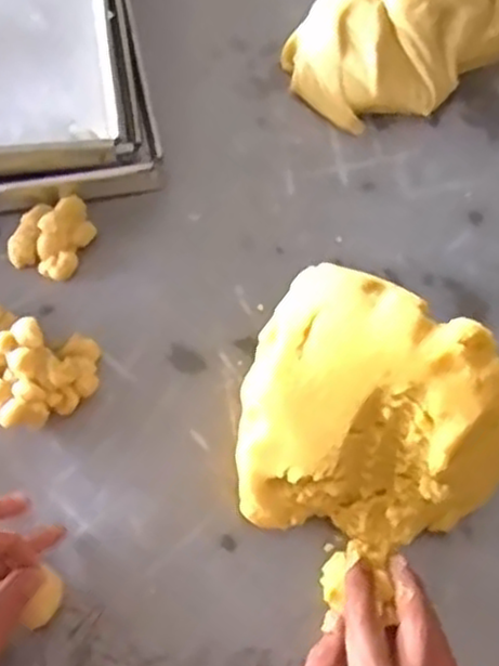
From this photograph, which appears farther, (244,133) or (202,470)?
(244,133)

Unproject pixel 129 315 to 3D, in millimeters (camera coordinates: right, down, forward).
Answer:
(-83, -12, 542)

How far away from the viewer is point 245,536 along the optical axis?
0.47 m

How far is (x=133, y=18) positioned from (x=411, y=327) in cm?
36.6

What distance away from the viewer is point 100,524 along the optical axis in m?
0.47

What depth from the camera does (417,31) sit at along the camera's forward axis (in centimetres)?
61.6

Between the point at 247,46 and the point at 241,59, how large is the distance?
0.61 inches

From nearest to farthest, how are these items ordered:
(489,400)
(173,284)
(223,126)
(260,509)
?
1. (489,400)
2. (260,509)
3. (173,284)
4. (223,126)

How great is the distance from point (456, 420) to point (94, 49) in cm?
39.1

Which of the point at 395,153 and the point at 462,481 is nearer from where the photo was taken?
the point at 462,481

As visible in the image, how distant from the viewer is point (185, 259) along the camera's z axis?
562mm

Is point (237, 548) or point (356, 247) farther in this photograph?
point (356, 247)

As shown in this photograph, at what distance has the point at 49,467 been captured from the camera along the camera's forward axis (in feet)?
1.59

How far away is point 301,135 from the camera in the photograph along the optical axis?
623 millimetres

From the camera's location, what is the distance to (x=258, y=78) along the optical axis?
25.44 inches

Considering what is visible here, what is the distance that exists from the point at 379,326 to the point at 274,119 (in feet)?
0.85

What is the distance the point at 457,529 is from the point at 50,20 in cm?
47.7

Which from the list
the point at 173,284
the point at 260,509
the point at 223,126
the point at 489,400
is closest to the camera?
the point at 489,400

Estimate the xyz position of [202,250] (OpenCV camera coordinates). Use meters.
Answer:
(-0.034, -0.058, 0.566)

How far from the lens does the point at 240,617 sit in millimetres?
453

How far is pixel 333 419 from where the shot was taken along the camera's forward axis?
0.43 meters

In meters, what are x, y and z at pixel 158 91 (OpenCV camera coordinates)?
(-0.070, -0.185, 0.618)

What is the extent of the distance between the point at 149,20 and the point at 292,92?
13.3 cm
